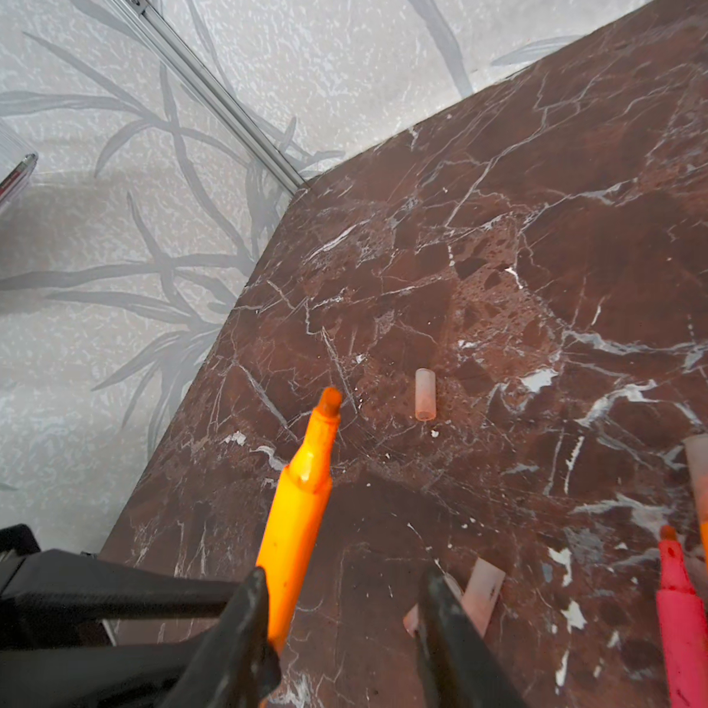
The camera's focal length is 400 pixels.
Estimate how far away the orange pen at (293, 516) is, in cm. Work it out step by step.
True size ~ 1.5 cm
Opposite edges: (270, 510), (320, 525)
Size in pixels = sqrt((320 - 270)**2 + (525 - 510)**2) = 52 px
Depth = focal length * true size / size in pixels = 400 * 1.5 / 52 = 11.5 cm
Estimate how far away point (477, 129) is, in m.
0.456
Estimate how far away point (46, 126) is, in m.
0.582
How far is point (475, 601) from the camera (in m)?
0.209
